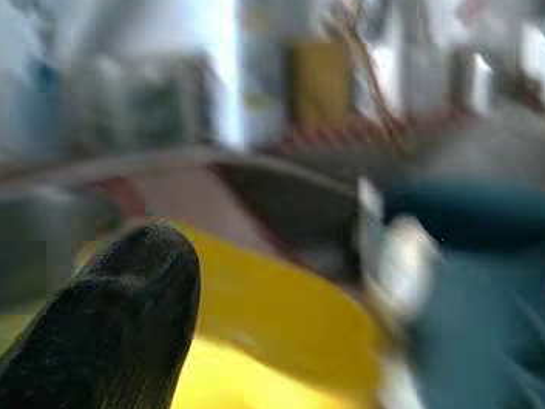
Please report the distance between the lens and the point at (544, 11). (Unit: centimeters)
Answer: about 75 cm
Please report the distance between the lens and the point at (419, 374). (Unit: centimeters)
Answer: about 24 cm
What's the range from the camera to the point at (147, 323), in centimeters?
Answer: about 8 cm
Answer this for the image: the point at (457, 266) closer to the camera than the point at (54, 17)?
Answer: yes
